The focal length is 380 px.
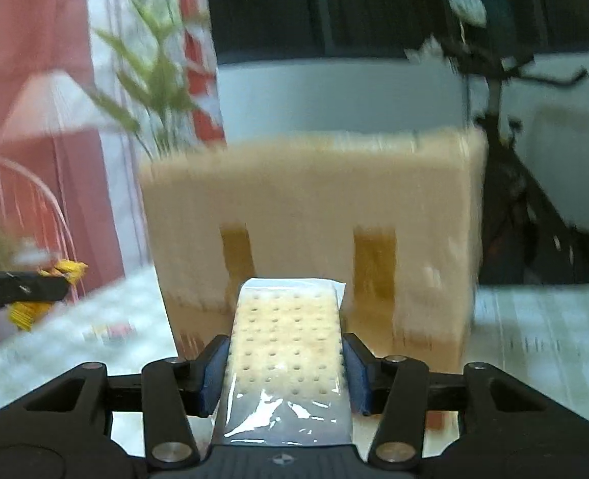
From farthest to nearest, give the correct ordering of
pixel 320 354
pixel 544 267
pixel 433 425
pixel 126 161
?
1. pixel 544 267
2. pixel 126 161
3. pixel 433 425
4. pixel 320 354

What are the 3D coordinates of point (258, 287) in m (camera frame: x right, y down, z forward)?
(-0.015, 0.020, 0.158)

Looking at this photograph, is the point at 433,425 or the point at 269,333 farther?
the point at 433,425

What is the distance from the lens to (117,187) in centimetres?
71.8

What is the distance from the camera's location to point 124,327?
0.499 meters

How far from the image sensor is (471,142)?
0.669ft

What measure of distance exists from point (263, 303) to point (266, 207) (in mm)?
129

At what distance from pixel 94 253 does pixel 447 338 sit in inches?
26.41

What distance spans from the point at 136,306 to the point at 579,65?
152.1 cm

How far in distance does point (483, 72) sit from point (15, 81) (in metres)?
1.231

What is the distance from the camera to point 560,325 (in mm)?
364

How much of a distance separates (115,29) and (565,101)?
4.728 ft

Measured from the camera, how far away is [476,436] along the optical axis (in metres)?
0.056

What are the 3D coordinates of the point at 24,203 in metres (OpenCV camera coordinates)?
(-0.468, -0.065, 0.538)

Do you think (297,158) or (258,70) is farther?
(258,70)

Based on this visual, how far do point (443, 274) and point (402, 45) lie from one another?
168.0cm

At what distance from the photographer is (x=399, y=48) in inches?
61.41

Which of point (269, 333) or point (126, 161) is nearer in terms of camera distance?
point (269, 333)

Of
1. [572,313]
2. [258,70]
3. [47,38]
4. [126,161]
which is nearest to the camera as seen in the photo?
[572,313]

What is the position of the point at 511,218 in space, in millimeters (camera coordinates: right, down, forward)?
(765, -77, 1183)

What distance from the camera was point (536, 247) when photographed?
1.124m

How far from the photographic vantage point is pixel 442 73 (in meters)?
1.511

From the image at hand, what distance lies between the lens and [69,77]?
1.926 feet
